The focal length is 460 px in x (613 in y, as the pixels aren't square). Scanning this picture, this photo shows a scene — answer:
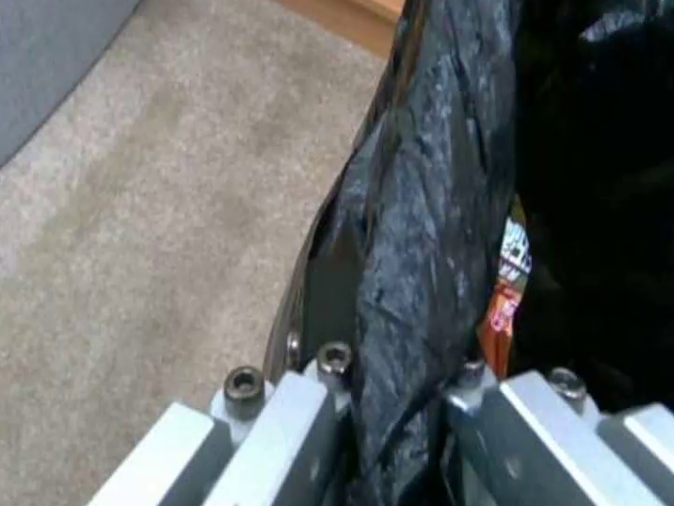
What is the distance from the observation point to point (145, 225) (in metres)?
0.484

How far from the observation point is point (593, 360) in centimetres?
22.3

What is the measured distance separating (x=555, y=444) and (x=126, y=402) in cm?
40.4

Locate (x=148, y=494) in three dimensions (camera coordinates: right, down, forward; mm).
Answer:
(-28, 27, 68)

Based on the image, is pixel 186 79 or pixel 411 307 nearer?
pixel 411 307

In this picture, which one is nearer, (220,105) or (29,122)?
(29,122)

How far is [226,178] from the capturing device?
530 millimetres

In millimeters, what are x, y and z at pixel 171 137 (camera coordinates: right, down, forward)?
(-197, -104, 543)

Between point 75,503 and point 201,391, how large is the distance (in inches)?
4.60

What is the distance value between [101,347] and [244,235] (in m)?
0.163

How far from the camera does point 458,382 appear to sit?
0.322 feet

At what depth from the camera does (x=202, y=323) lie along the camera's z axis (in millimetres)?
447

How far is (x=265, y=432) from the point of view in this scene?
0.261 ft

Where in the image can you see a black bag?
[431,193]

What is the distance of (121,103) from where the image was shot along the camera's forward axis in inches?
21.81

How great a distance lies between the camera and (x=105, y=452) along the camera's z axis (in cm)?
38.3

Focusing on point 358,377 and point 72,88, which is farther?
point 72,88

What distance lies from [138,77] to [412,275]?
22.59 inches
